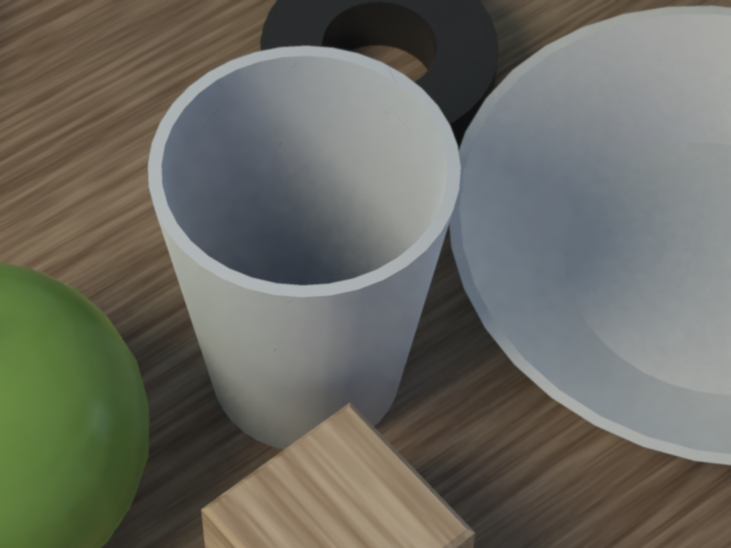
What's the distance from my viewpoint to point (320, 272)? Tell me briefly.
About 53.3 centimeters.
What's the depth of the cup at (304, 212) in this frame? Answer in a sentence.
That's 51.6 centimeters.
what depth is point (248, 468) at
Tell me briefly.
51.4 centimeters, roughly.
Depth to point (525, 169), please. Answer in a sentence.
I'd estimate 55.1 centimeters.
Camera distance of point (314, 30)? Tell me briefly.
Depth: 56.9 centimeters.
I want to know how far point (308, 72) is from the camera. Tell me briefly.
About 47.9 centimeters from the camera.
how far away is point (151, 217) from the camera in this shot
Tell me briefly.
Roughly 55.6 centimeters.
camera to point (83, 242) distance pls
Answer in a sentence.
I'd say 55.1 centimeters.
